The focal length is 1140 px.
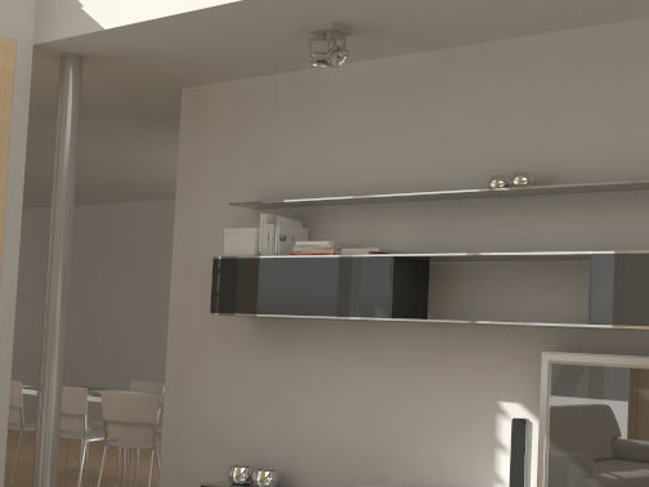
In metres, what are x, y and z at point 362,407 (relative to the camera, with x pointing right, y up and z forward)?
(0.19, -0.83, 5.74)

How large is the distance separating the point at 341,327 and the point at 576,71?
1.75 m

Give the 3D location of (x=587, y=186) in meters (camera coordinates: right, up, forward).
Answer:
(1.12, 0.24, 4.85)

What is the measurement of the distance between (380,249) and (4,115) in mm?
2049

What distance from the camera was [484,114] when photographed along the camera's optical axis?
544 centimetres

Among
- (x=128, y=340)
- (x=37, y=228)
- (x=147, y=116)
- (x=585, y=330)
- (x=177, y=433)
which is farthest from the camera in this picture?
(x=37, y=228)

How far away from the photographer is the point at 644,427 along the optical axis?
4682 millimetres

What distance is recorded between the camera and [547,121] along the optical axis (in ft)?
17.1

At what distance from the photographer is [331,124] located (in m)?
6.05

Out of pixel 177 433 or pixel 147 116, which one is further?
pixel 147 116

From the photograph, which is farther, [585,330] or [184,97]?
[184,97]

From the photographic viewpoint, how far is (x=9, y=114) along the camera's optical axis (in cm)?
585

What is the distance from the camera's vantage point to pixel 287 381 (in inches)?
239

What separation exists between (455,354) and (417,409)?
0.34 m

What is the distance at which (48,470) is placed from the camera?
5.91 metres

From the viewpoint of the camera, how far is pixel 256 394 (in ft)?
20.4

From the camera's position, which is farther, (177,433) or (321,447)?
(177,433)

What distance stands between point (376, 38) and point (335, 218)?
1.00 meters

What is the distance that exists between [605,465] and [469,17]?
6.67 ft

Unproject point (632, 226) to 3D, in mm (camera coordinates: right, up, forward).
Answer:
(1323, 74, 4902)

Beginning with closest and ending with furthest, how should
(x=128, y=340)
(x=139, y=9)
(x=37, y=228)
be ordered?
(x=139, y=9), (x=128, y=340), (x=37, y=228)

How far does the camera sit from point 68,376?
43.6 feet

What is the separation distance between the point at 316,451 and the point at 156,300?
6.81 m
